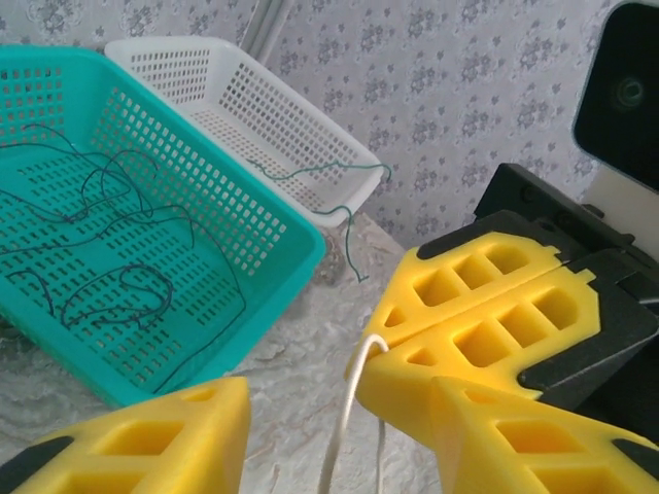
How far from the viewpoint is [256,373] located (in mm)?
407

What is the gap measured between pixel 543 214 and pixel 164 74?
0.581m

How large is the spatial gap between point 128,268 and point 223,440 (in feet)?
1.228

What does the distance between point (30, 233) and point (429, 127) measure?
1.940 feet

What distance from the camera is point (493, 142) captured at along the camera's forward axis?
666 mm

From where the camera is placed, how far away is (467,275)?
0.115 m

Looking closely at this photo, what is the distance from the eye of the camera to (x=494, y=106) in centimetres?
64.6

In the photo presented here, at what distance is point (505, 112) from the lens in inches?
25.29

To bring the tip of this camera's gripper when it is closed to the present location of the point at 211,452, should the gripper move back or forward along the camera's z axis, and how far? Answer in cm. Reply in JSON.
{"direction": "back", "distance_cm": 2.3}

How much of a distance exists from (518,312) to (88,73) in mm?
505

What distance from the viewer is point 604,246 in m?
0.123

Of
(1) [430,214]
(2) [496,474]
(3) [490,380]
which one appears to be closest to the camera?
(2) [496,474]

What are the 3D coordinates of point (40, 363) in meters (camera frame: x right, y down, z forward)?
(-0.229, 0.091, 0.312)

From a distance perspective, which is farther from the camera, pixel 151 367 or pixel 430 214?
pixel 430 214

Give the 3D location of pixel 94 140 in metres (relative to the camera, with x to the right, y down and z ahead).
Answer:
(-0.282, -0.126, 0.470)

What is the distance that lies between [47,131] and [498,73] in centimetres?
61.8

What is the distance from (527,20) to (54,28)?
63.2cm

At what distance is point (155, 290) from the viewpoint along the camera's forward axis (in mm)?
404

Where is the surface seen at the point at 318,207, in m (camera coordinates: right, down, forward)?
(-0.026, -0.065, 0.653)

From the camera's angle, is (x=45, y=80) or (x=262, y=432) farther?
(x=45, y=80)

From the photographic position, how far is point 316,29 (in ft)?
2.388

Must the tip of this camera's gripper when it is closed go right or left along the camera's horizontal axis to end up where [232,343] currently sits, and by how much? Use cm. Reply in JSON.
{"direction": "left", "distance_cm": 7.6}

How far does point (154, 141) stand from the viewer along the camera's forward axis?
451mm

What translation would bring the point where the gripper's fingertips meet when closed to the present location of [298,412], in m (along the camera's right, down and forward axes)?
(-0.038, 0.130, 0.310)

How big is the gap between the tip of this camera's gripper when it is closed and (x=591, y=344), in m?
0.060

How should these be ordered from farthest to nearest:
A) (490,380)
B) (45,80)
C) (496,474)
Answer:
1. (45,80)
2. (490,380)
3. (496,474)

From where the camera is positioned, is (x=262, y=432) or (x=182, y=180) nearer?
(x=262, y=432)
